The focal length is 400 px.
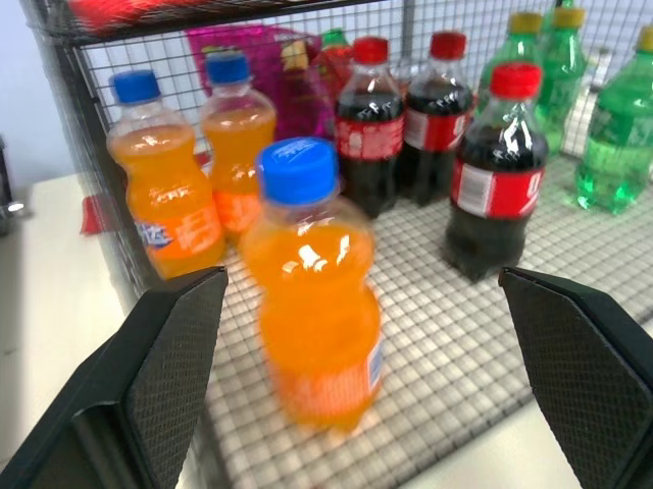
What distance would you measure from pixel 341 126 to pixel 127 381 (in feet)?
1.052

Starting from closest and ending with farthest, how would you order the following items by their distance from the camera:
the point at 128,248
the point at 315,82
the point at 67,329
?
the point at 128,248, the point at 67,329, the point at 315,82

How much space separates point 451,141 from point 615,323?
323 mm

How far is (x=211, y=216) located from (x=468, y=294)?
8.23 inches

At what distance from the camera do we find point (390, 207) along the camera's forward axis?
15.72 inches

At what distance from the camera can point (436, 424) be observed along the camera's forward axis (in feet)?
0.750

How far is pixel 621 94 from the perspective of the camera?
33.4 cm

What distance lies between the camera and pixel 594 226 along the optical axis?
37.5 cm

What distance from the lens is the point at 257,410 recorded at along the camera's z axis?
0.243 m

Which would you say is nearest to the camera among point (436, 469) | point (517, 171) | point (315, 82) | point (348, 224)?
point (348, 224)

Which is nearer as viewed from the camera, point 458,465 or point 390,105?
point 458,465

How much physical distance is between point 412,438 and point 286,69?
0.367m

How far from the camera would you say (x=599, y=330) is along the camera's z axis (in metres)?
0.068

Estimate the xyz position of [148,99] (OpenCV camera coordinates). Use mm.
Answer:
(-121, -100, 273)

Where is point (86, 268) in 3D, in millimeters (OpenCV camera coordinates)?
(-221, 20, 370)

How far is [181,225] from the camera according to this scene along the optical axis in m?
0.300

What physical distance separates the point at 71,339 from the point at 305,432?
0.197 meters

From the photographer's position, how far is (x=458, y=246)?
1.030ft

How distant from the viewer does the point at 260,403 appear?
246 mm

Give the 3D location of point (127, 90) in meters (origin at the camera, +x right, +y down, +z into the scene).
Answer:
(-0.130, -0.103, 0.263)

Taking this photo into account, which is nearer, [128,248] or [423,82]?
[128,248]

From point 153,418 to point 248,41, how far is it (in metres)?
0.447

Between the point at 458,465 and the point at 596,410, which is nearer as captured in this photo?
the point at 596,410
